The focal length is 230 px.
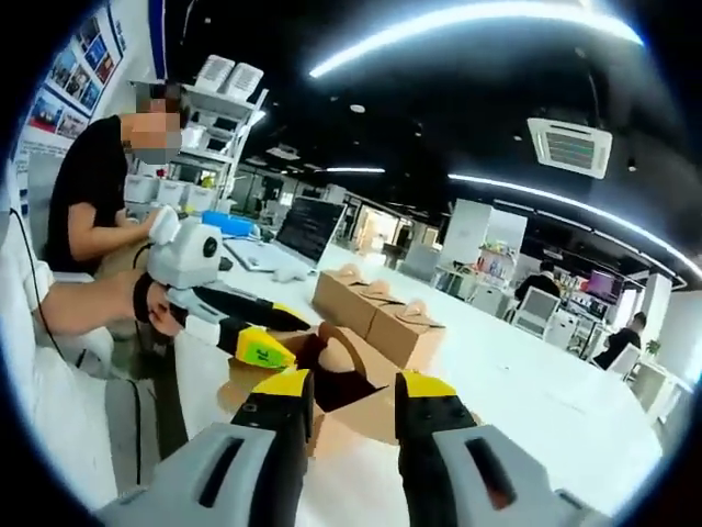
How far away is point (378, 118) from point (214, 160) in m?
2.49

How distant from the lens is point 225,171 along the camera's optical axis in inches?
81.95

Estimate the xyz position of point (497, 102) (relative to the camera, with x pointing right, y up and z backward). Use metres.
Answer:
(1.535, 1.734, -1.663)

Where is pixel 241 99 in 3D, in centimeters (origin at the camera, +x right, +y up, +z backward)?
(-109.1, 160.0, -162.2)

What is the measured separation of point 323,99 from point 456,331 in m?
3.58

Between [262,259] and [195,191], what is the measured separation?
1618 mm

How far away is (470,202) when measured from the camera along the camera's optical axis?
16.061 feet

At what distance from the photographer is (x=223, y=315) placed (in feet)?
0.57

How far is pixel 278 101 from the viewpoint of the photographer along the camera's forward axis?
10.012 ft

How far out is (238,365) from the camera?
0.556 feet

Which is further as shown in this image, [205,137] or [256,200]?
[256,200]

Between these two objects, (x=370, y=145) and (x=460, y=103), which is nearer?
(x=460, y=103)

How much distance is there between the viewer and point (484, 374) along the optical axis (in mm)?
391

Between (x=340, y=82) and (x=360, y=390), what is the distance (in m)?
3.29

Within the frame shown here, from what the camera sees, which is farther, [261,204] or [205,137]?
[261,204]

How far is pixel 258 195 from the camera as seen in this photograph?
539.8 centimetres

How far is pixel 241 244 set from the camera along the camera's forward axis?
0.85 m
